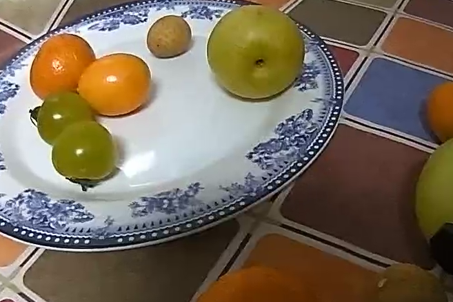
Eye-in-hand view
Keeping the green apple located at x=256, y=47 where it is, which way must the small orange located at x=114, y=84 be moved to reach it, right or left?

right

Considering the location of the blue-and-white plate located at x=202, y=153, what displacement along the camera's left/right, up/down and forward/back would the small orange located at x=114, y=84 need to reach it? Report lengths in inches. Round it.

right 2 inches, then down 1 inch, then back 0 inches

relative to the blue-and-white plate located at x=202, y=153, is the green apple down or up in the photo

up

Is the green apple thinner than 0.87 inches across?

no

